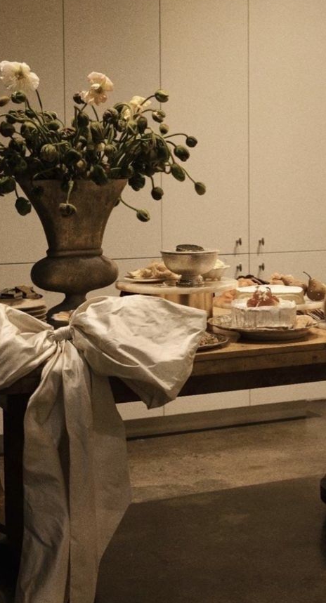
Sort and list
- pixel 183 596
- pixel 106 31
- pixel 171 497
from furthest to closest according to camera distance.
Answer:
pixel 106 31
pixel 171 497
pixel 183 596

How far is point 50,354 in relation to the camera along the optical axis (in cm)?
232

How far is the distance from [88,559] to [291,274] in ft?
9.84

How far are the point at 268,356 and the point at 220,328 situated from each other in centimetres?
22

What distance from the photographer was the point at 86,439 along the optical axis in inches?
89.2

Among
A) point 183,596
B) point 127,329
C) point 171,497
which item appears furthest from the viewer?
point 171,497

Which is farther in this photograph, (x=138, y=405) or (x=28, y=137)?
(x=138, y=405)

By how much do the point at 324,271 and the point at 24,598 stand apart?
321 cm

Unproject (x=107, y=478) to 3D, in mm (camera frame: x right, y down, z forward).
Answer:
(-143, 459, 2348)

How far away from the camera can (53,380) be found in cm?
228

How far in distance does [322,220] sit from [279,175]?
1.25 ft

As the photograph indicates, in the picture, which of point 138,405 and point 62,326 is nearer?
point 62,326

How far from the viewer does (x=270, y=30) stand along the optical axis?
487 cm

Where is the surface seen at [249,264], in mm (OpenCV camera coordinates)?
(475, -200, 4918)

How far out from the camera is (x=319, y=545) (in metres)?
3.23

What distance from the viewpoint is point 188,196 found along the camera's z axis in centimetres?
476

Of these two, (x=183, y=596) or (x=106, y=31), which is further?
(x=106, y=31)

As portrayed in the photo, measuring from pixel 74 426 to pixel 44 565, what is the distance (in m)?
0.36

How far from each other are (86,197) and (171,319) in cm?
46

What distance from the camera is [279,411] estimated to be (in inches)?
202

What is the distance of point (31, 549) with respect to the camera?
2.30m

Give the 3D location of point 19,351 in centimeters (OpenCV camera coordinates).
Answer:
(-36, 12, 224)

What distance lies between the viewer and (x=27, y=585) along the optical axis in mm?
2302
